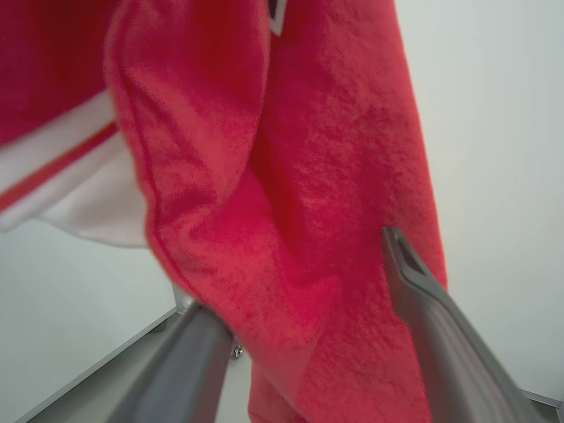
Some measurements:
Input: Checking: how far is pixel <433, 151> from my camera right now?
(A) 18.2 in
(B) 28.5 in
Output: A
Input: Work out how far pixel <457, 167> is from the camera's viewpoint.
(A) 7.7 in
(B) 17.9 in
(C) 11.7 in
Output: B
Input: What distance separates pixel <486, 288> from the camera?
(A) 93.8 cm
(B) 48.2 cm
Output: B
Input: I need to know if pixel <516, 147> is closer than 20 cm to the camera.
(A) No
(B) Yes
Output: A
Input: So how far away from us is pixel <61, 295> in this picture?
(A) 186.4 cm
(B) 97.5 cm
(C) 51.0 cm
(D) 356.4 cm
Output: C
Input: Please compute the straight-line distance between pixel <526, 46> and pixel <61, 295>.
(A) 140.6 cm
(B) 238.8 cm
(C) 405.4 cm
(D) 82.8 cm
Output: D
